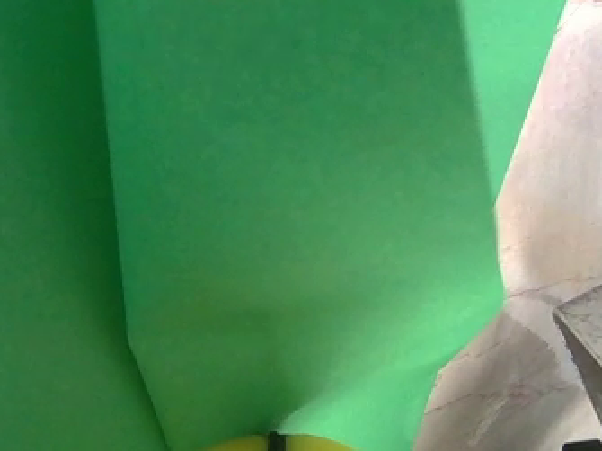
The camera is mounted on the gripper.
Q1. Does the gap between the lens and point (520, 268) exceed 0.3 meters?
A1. No

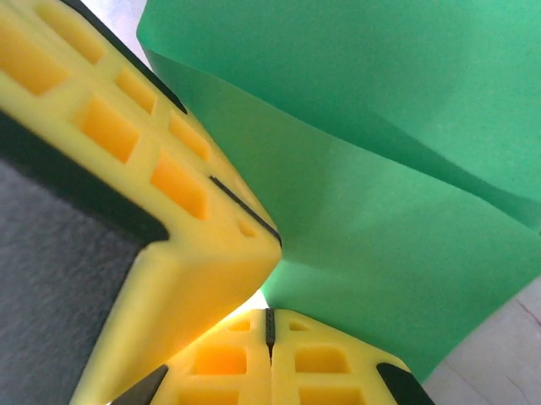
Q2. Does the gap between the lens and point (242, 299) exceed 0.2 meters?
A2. No

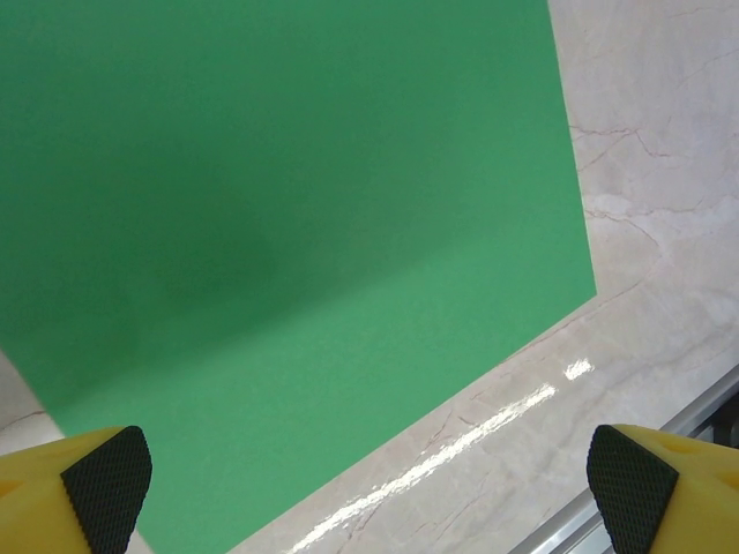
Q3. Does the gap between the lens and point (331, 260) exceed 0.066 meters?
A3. Yes

